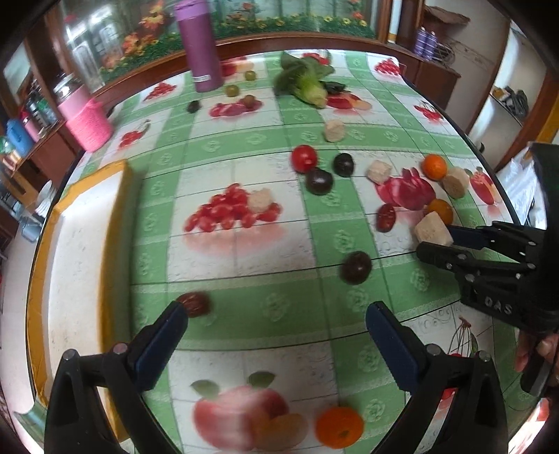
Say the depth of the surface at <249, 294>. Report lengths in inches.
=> That's 6.6 in.
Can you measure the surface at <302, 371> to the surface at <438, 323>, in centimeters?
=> Estimated: 13.1 cm.
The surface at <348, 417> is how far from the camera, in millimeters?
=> Maybe 105 mm.
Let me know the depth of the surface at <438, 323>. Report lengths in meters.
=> 0.143 m or so.
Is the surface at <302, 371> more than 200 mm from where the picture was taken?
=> No.
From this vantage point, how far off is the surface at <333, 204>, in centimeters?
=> Roughly 20.2 cm.
